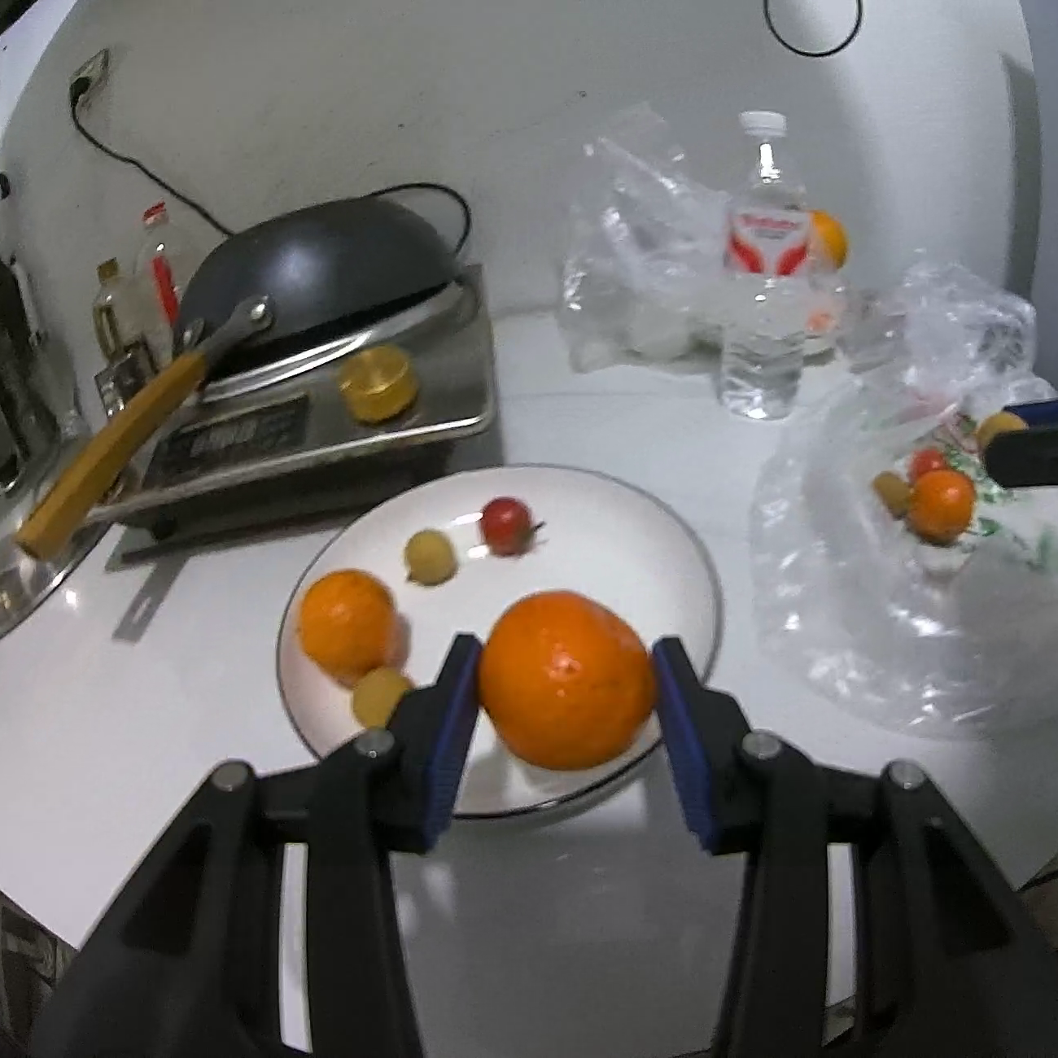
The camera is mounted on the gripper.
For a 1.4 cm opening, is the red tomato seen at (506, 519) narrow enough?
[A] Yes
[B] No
B
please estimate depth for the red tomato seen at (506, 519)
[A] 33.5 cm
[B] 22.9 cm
B
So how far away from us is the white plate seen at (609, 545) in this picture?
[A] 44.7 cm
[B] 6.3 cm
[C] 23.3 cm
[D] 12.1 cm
C
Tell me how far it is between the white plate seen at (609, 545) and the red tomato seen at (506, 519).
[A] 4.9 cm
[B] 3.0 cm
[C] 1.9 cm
A
